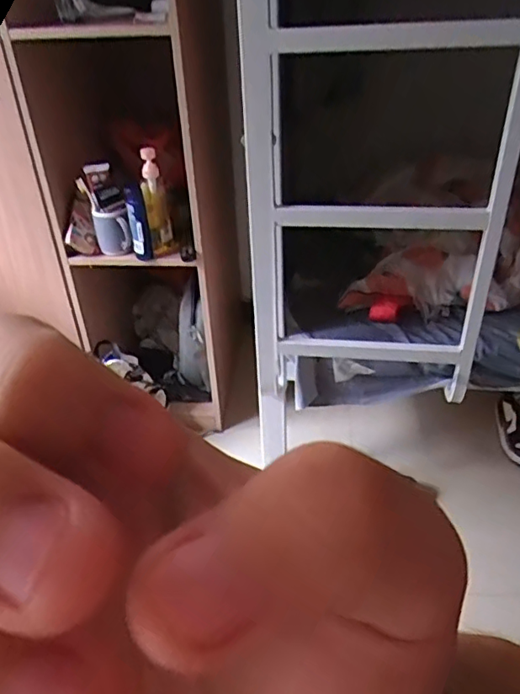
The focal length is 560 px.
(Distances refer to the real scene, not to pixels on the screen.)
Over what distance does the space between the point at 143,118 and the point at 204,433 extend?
0.96 m

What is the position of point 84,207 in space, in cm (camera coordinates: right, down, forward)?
(-42.1, -33.4, 133.4)

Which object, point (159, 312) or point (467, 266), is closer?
point (467, 266)

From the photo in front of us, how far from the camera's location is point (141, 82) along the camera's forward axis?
5.002ft

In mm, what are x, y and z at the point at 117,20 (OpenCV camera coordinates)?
(-301, -688, 1172)

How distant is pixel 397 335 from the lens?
3.943 ft

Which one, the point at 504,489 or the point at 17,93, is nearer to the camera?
the point at 17,93

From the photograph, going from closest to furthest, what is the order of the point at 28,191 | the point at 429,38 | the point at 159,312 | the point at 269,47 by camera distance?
the point at 429,38
the point at 269,47
the point at 28,191
the point at 159,312

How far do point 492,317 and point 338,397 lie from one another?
0.39 m

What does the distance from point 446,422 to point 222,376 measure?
2.113ft

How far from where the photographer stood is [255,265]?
1.03 metres

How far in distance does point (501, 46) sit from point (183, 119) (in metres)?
0.66

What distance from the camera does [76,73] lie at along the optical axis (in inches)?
52.83

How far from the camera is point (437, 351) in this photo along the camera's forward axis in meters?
1.06

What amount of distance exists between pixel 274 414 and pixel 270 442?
0.265ft

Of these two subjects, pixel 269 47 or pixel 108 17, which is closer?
pixel 269 47

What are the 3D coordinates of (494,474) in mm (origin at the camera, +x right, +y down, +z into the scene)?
(638, 347, 1512)

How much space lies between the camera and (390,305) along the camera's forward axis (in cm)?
119.6

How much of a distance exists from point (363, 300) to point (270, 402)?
1.059 ft

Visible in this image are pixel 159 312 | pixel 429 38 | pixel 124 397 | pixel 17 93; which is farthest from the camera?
pixel 159 312

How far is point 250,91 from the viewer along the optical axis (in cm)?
85.6

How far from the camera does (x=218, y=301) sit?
1.43 metres

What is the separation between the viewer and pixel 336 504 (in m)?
0.07
